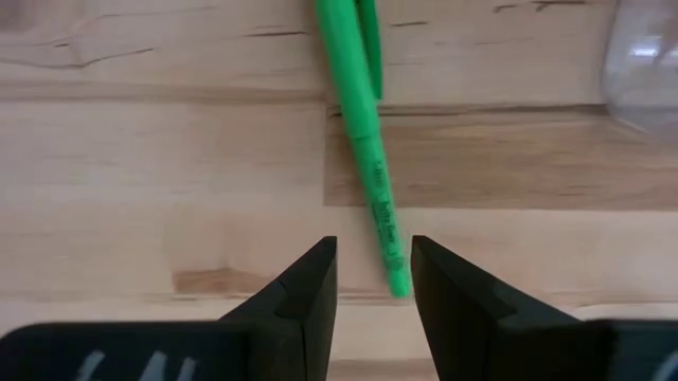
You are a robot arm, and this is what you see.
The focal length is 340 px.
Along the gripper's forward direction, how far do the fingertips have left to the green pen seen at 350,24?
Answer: That'd be 1.3 cm.
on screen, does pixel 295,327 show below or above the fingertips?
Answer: In the picture, pixel 295,327 is below the fingertips.
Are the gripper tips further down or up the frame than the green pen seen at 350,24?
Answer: The gripper tips are further down in the frame.
